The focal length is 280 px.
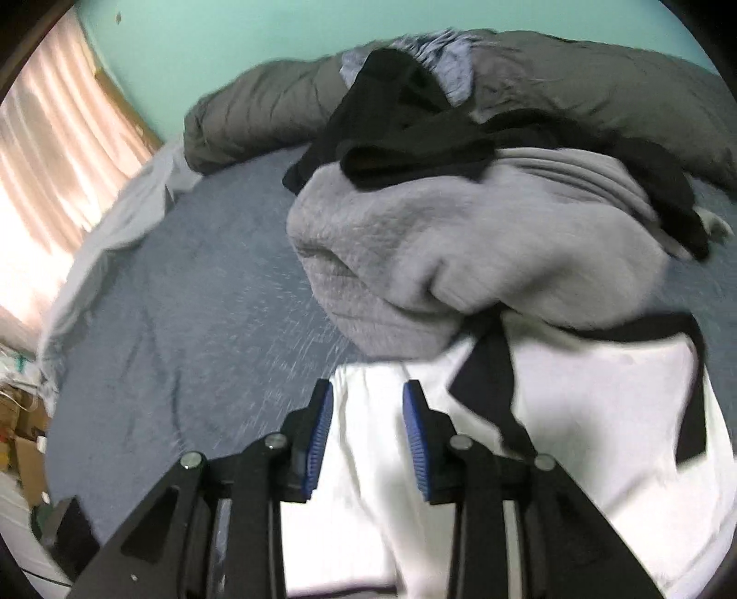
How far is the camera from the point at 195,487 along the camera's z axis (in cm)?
6.1

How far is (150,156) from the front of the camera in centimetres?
120.7

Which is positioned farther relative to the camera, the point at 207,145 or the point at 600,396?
the point at 207,145

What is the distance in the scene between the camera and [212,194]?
67.0 centimetres

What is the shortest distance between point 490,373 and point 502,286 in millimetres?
95

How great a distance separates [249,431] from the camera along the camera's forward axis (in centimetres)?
24.9

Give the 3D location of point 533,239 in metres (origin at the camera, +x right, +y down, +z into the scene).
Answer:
(0.081, -0.038, 0.119)

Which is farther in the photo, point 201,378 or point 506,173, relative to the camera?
point 201,378

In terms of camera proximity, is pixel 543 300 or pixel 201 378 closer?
pixel 543 300

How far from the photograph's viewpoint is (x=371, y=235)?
6.72 inches

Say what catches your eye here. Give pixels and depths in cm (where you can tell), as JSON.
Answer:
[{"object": "crumpled grey sweater", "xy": [461, 240], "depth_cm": 14.8}, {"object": "dark olive duvet", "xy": [258, 115], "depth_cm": 54.5}, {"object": "curtain", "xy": [60, 138]}, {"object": "black garment", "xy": [406, 120], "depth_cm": 32.8}, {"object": "white shirt", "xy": [599, 392], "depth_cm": 16.7}]

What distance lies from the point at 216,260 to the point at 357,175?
0.384 m

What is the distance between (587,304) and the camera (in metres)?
0.130

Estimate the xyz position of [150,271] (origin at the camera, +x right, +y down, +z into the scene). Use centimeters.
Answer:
(-55.7, -11.5, 56.4)

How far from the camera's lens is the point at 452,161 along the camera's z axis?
162 millimetres

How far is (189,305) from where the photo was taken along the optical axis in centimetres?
40.6

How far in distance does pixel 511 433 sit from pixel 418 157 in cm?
20.0

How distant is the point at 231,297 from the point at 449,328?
0.304 m
